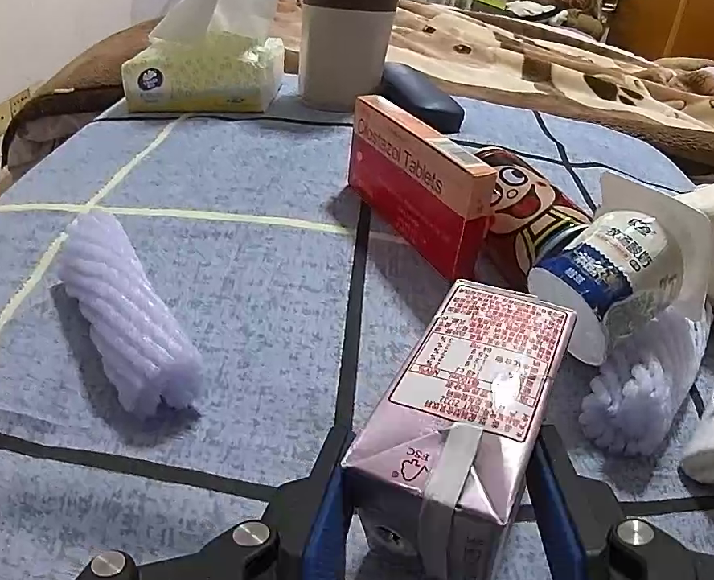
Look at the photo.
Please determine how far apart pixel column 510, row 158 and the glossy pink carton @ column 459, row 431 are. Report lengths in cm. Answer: Approx. 19.2 cm
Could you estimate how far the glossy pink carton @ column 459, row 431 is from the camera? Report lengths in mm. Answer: Approx. 102 mm
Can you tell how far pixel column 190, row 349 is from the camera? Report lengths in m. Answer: Approx. 0.164 m
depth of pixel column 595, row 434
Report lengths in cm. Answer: Approx. 16.7 cm
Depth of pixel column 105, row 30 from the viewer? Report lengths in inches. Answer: Approx. 57.4 in
